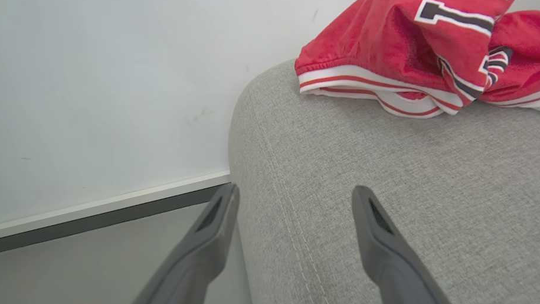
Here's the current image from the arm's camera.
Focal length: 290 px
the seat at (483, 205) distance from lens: 14.5 centimetres
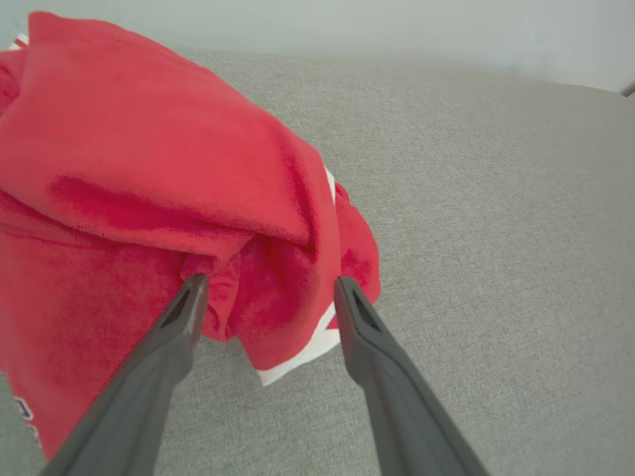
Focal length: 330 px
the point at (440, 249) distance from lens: 24.3 centimetres
